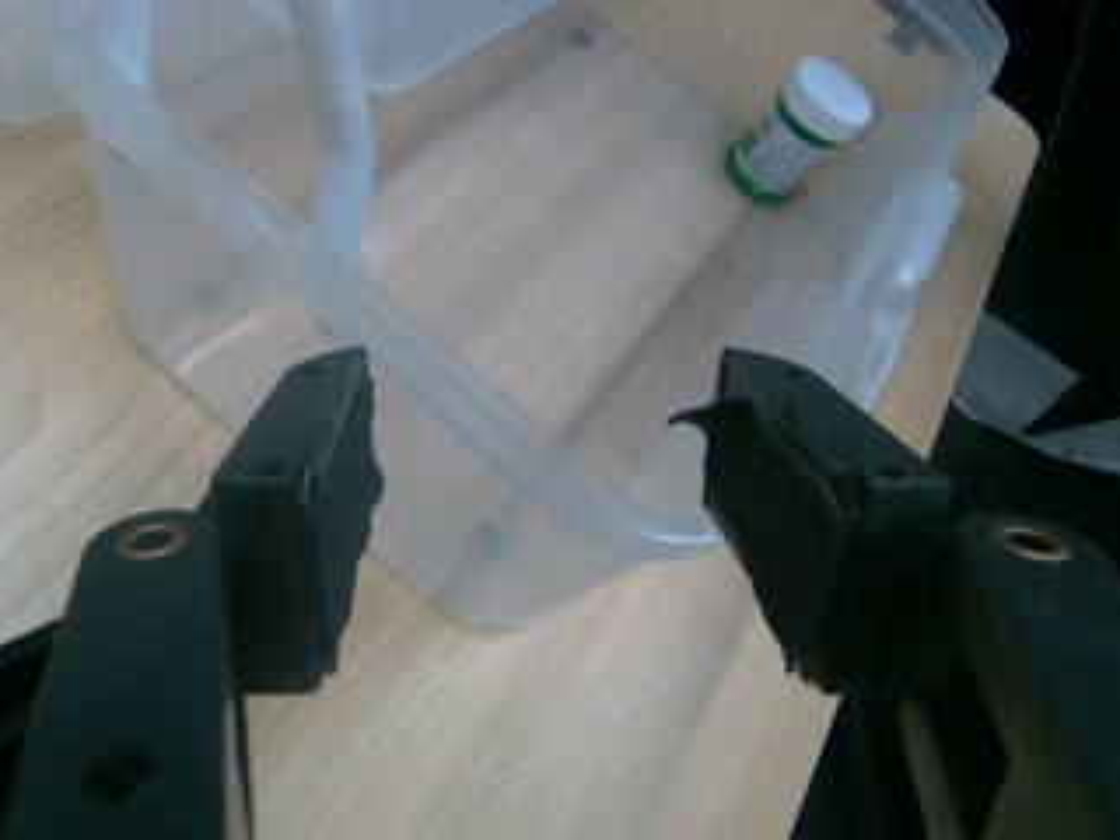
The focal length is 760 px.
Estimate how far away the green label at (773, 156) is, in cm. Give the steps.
Real size ≈ 3.7 cm
Endpoints: (744, 186), (803, 127)
Size in the image = √((803 - 744)² + (186 - 127)²) = 83 px
Depth = focal length × real size / size in the image = 760 × 3.7 / 83 = 33.9 cm
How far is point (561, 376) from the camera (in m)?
0.28
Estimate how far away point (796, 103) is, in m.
0.33
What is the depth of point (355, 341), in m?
0.15
